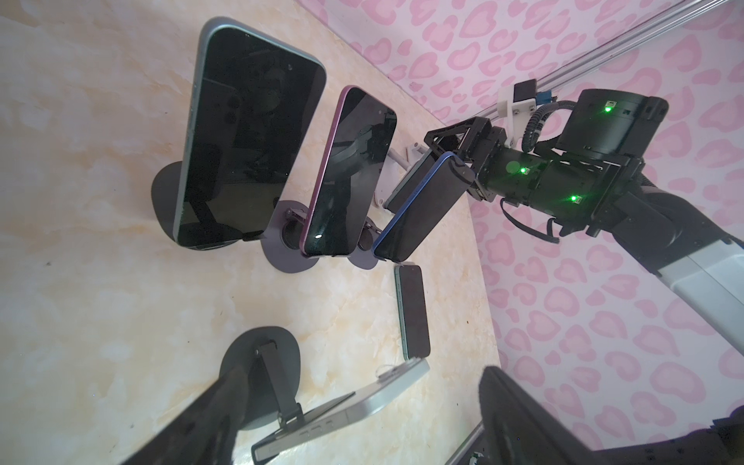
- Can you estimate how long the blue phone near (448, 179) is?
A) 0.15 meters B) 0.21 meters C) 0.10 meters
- A
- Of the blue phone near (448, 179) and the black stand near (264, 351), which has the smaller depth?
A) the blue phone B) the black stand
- B
